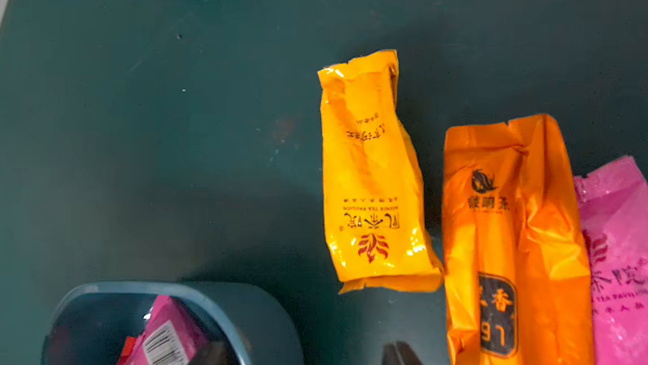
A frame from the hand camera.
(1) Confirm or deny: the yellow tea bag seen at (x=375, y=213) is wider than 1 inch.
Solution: yes
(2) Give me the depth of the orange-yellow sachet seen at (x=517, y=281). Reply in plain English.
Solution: The orange-yellow sachet seen at (x=517, y=281) has a depth from the camera of 5.6 inches.
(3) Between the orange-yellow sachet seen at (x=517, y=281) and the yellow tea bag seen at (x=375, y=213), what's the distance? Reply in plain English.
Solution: The vector from the orange-yellow sachet seen at (x=517, y=281) to the yellow tea bag seen at (x=375, y=213) has a length of 2.4 inches.
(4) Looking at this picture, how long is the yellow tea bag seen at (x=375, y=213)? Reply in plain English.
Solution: Taking its longest dimension, the yellow tea bag seen at (x=375, y=213) measures about 4.2 inches.
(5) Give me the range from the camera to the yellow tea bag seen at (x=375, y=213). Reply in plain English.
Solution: From the viewpoint of this photo, the yellow tea bag seen at (x=375, y=213) is 7.0 inches away.
